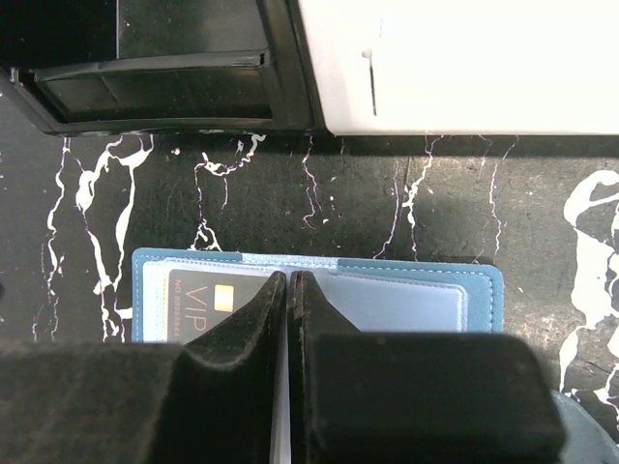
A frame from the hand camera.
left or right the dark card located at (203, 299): left
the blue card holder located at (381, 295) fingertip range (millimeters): 36
